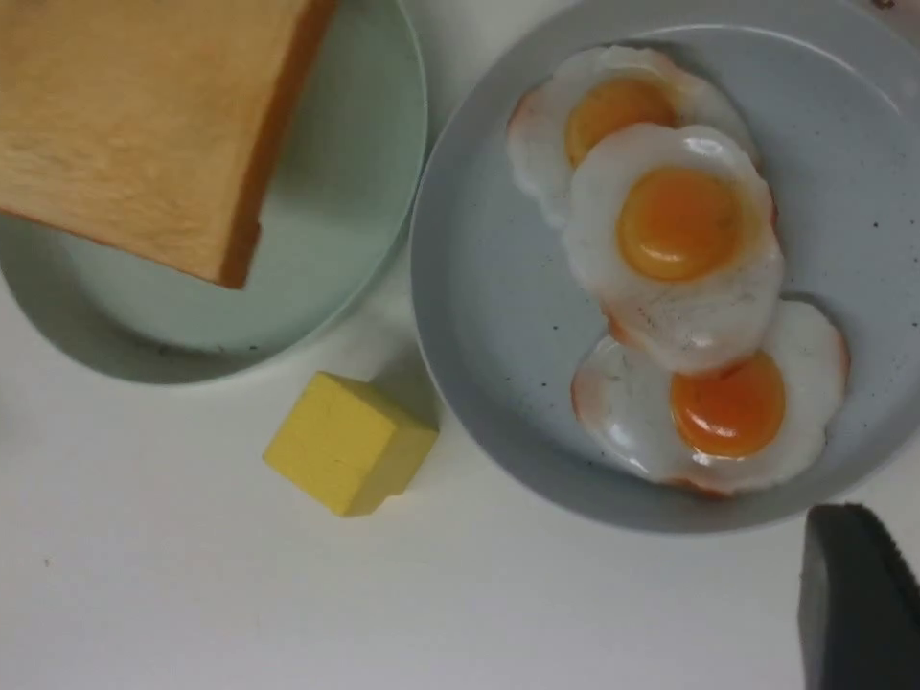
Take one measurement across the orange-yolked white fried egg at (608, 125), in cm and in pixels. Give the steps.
True size ~ 7.6 cm
Opposite edges: (511, 160), (715, 87)
Size in pixels = sqrt((715 - 511)**2 + (160 - 87)**2) = 217 px
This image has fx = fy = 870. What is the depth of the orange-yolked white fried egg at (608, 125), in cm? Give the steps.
Distance = focal length * true size / size in pixels = 870 * 7.6 / 217 = 30.5 cm
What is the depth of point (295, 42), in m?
0.288
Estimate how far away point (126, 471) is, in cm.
33.6
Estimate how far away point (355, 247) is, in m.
0.328
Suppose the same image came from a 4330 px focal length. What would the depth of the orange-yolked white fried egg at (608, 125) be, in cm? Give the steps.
Distance = focal length * true size / size in pixels = 4330 * 7.6 / 217 = 151.6 cm
